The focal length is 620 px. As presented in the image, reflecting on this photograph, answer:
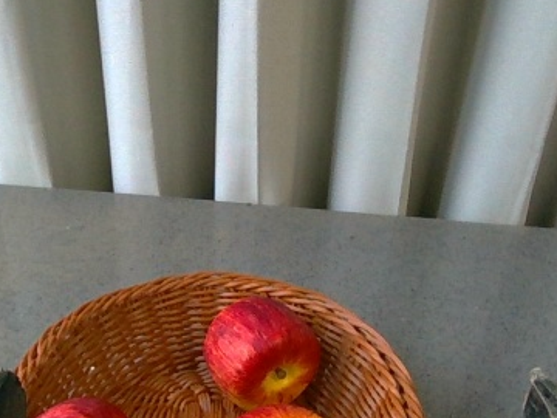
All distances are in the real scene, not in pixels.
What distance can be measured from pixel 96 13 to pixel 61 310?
32.9cm

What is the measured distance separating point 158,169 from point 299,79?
0.588 feet

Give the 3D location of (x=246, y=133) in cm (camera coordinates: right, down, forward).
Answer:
(-3.4, -7.8, 65.6)

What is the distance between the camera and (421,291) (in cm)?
56.9

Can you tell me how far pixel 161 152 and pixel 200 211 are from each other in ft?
0.253

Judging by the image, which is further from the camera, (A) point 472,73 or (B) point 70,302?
(A) point 472,73

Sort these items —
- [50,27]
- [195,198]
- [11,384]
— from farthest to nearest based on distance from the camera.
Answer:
[195,198] > [50,27] > [11,384]

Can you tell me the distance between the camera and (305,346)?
37.3cm

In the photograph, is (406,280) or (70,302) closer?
(70,302)

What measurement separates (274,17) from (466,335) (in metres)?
0.335

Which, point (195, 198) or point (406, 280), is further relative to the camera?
point (195, 198)

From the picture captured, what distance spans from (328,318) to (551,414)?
0.315 meters

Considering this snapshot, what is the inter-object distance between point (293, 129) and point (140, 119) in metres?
0.163

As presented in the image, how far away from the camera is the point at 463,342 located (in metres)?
0.505

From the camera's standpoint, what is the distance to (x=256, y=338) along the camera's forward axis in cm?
35.8

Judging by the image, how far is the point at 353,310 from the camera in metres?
0.535

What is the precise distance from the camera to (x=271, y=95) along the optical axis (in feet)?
2.095

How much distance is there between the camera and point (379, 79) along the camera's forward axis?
0.635m

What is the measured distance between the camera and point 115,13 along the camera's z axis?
59.9 centimetres

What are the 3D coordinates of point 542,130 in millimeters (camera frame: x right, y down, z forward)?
(259, -76, 648)

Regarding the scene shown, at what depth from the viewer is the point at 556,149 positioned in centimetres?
68.9

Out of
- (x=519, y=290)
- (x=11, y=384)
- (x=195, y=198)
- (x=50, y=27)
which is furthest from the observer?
(x=195, y=198)

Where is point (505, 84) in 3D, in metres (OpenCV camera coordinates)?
(0.217, -0.119, 0.633)
